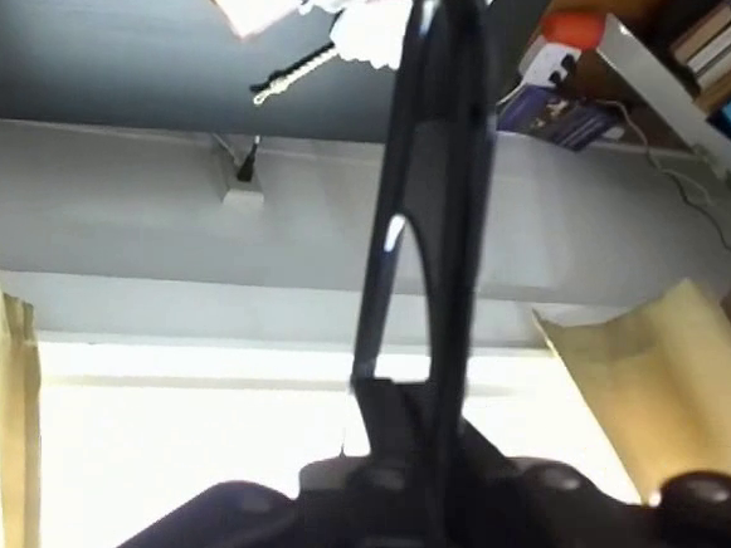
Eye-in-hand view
Prompt: Looking at this photo, is the surface at column 122, row 289 or the surface at column 482, row 487 farther from where the picture was taken?
Response: surface at column 122, row 289

Prompt: How far back from the lens is the surface at column 72, row 197, in feet? Number only.
Response: 5.0

Prompt: Say whether the surface at column 371, row 186 sits closer to the lens than the surface at column 25, row 355 does.
Response: No.

Prompt: Give me the direct distance from the surface at column 371, row 186 to the surface at column 122, row 289. Measure in feet. Number only.
Response: 2.1

Prompt: Is the surface at column 107, row 415 in excess of 2.3 ft from the lens?
Response: Yes.

